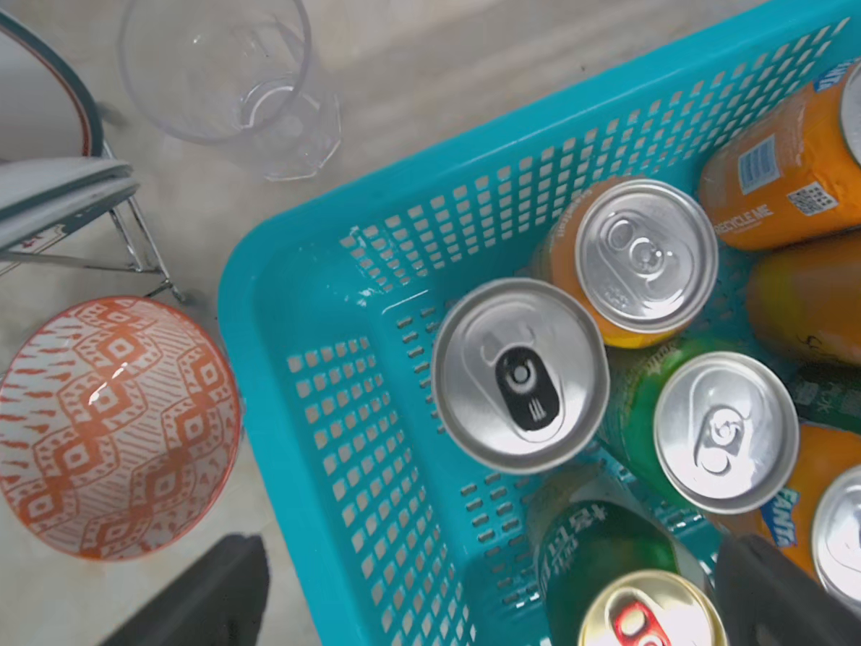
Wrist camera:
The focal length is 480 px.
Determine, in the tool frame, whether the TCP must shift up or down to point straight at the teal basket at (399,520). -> down
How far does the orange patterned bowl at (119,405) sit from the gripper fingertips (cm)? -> 26.6 centimetres
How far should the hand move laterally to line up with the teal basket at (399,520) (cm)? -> left 3.8 centimetres
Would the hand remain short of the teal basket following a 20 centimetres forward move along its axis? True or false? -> false
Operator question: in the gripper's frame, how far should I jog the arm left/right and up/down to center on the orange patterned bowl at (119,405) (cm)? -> left 20.0 centimetres, then down 9.6 centimetres
